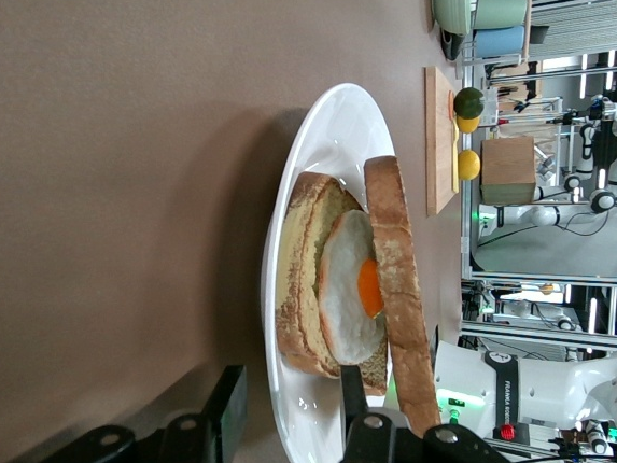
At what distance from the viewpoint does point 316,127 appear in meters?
0.20

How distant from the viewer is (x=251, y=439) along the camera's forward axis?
198 millimetres

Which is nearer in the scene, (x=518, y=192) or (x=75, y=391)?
(x=75, y=391)

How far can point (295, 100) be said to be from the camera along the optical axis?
23.7cm

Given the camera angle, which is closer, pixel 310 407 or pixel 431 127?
pixel 310 407

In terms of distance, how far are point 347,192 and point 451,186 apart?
713 mm

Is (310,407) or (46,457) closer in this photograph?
(46,457)

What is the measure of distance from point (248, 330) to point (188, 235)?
0.06 meters

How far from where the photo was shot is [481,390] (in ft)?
2.30

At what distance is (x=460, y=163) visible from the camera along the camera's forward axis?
1.02 meters

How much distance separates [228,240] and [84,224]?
0.226ft

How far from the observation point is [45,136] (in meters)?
0.11

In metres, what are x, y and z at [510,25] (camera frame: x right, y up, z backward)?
(0.474, 0.482, -0.955)

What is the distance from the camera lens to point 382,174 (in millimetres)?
205

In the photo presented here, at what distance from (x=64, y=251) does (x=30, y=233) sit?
10 mm

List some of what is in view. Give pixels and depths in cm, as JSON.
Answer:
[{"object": "bottom slice", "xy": [299, 281], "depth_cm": 19.2}, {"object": "fried egg", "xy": [348, 285], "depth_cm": 22.8}]

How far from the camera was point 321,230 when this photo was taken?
0.703 feet

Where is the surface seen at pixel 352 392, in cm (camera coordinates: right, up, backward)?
(1.5, -5.3, -13.6)
